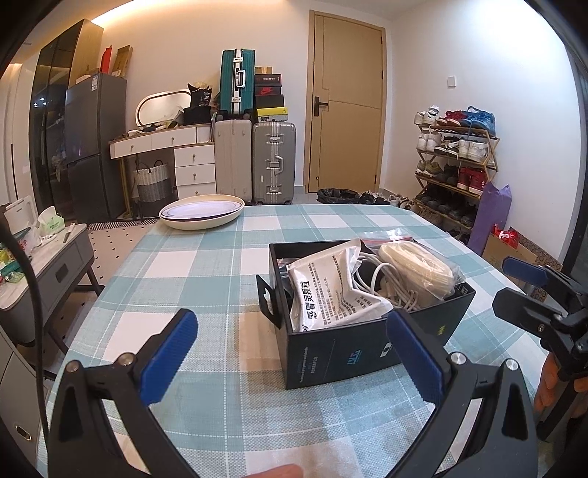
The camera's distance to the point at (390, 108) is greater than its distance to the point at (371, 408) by 1.93 m.
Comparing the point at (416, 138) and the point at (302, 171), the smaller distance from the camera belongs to the point at (416, 138).
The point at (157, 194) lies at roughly 1.65 m from the camera.
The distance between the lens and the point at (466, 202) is 1.26 m.
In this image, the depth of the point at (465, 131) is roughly 1.02 m.
